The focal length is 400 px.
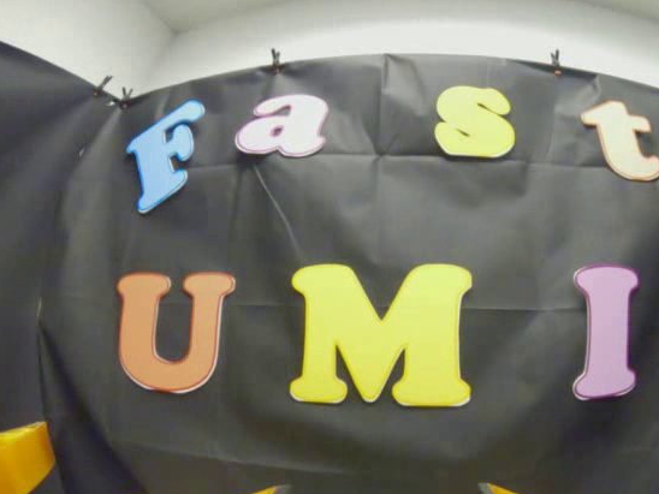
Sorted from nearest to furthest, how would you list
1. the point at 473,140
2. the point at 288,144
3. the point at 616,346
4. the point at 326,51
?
the point at 616,346 → the point at 473,140 → the point at 288,144 → the point at 326,51

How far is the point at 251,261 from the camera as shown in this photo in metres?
0.806

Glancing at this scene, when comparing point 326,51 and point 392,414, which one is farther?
point 326,51

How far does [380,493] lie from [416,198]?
0.682 meters

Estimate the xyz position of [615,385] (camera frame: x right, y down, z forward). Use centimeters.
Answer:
(56.1, 28.2, 55.7)

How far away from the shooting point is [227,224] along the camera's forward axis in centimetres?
84.7

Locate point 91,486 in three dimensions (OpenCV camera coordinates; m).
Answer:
(-0.594, 0.568, 0.601)

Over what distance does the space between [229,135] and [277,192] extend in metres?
0.255

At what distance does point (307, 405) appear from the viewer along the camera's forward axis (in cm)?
67.8

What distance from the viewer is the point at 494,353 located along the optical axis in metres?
0.641

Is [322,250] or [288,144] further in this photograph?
[288,144]

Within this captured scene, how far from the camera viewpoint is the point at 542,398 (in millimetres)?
589

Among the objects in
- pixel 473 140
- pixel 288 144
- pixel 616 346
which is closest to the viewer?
pixel 616 346

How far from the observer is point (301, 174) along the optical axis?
0.856m

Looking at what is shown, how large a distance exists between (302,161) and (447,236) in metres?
0.374

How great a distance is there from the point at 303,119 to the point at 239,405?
0.763 meters

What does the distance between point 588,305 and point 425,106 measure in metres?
0.640

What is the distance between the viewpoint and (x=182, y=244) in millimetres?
842

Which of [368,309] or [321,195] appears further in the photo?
[321,195]

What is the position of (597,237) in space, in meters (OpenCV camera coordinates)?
(0.555, -0.053, 0.675)

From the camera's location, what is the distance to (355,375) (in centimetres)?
68.2

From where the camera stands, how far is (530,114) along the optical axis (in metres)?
0.821

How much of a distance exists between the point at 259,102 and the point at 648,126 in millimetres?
1046
